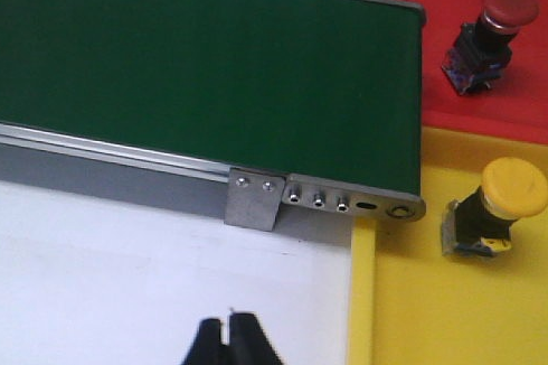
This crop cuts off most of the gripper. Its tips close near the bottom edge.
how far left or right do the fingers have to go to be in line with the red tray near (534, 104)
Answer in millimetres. right by 239
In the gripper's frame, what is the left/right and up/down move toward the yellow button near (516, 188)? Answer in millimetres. right by 160, down by 28
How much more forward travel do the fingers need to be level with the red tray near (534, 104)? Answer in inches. 13.5
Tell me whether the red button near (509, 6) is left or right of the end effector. right
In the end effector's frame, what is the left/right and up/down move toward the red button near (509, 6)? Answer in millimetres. right by 189, up by 67
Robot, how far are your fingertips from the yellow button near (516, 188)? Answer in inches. 10.2
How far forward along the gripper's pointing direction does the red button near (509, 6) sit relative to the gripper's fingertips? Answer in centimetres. 30.5
